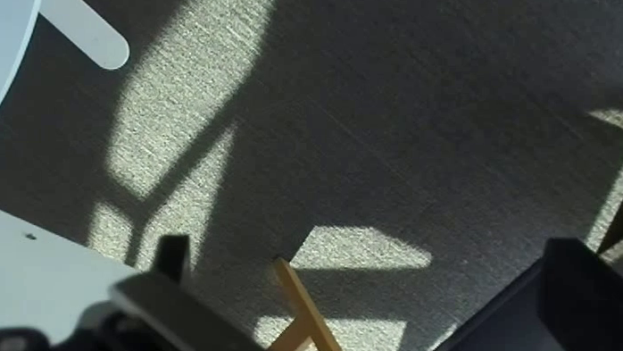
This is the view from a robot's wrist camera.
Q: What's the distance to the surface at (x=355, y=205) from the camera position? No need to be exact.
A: 1.4 m.
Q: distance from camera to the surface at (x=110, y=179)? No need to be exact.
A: 1.4 m.
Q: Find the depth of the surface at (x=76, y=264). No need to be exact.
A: 0.3 m.
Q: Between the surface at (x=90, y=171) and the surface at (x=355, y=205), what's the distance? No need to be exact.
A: 0.6 m.
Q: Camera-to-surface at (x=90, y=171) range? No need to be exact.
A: 1.4 m.
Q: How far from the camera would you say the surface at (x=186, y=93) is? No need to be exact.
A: 1.4 m.
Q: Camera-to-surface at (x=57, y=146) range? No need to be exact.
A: 1.4 m.
